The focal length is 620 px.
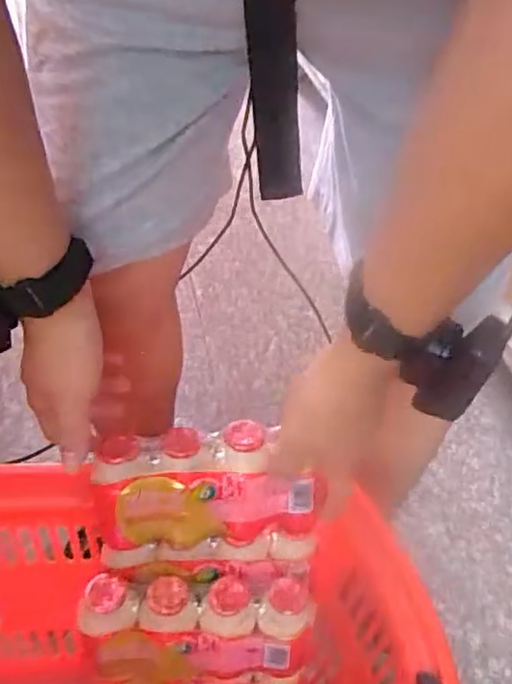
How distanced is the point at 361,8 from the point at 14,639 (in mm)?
642

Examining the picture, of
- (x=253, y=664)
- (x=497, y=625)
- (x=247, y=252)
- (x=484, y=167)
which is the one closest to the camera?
(x=484, y=167)

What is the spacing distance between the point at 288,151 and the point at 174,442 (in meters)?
0.221

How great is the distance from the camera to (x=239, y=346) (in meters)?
1.088

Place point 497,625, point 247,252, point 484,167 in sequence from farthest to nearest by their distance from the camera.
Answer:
point 247,252 > point 497,625 > point 484,167

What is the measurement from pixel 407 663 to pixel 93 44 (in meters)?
0.471

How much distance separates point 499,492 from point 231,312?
549 millimetres

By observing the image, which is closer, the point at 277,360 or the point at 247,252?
the point at 277,360

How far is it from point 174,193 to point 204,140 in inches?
1.83

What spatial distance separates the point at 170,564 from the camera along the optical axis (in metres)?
0.501

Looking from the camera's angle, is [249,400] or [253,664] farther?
[249,400]

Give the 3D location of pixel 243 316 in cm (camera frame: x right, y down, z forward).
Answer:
(-2.0, -4.8, 114.3)

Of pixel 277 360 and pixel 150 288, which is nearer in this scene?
pixel 150 288

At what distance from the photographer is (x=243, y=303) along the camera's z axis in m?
1.166

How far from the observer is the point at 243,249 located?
1263mm

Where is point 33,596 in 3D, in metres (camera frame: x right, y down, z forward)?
(-0.208, 0.238, 0.599)

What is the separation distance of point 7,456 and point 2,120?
2.256 feet

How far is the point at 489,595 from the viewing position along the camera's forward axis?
2.610 feet

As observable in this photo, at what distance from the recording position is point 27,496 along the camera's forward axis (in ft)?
1.810

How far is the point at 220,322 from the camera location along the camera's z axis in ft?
3.673

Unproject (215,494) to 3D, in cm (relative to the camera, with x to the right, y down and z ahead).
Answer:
(-2.8, 11.1, 45.8)

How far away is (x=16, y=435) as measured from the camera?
923 millimetres

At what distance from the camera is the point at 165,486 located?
44.9cm
